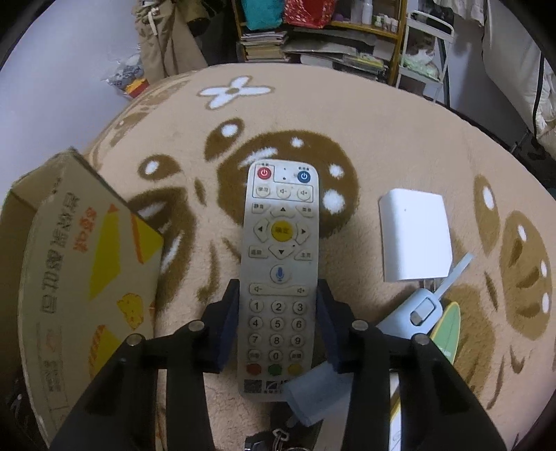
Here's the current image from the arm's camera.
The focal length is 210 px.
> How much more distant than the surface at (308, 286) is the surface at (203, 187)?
5.7 centimetres.
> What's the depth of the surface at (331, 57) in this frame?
66.5 centimetres.
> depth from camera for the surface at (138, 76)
65.7 centimetres.
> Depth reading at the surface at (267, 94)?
22.8 centimetres.
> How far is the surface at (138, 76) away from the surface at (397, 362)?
121.6 centimetres.
